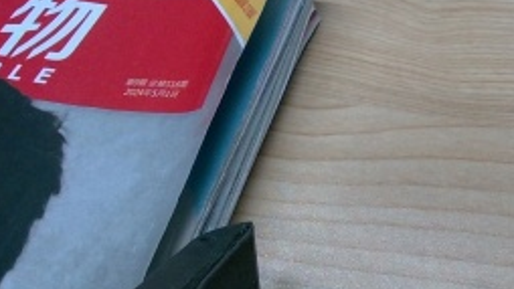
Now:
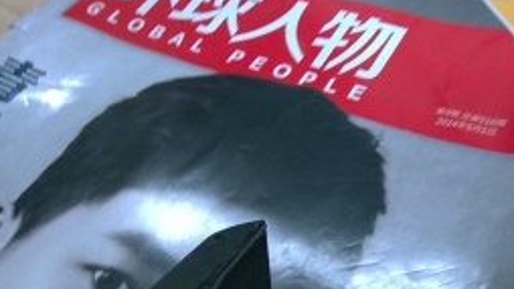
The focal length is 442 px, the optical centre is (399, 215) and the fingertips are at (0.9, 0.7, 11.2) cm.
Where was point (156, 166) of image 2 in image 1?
out of view
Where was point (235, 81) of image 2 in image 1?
out of view
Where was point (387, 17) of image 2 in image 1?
out of view
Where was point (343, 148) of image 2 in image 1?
[20, 135]
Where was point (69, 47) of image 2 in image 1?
out of view
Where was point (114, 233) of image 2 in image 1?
out of view
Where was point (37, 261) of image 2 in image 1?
out of view
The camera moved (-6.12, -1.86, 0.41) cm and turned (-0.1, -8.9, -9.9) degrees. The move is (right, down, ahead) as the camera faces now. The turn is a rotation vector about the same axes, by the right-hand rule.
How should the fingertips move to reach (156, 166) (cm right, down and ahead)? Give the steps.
Same point in image 1: out of view, so can't triangulate
Depth ~ 13.0 cm
Right of the camera = (x - centre x) * depth / focal length = (156 - 399) * 13.0 / 442 = -7.1 cm
Down from the camera = (y - centre y) * depth / focal length = (166 - 215) * 13.0 / 442 = -1.4 cm
Offset = (right, down, depth) - fingertips = (-7.1, -1.4, 13.0) - (0.9, 0.7, 11.2) = (-8.0, -2.1, 1.8) cm
Between the fingers? no
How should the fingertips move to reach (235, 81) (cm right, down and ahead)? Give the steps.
Same point in image 1: out of view, so can't triangulate
Depth ~ 14.6 cm
Right of the camera = (x - centre x) * depth / focal length = (235 - 399) * 14.6 / 442 = -5.4 cm
Down from the camera = (y - centre y) * depth / focal length = (81 - 215) * 14.6 / 442 = -4.4 cm
Offset = (right, down, depth) - fingertips = (-5.4, -4.4, 14.6) - (0.9, 0.7, 11.2) = (-6.3, -5.1, 3.4) cm
Between the fingers? no
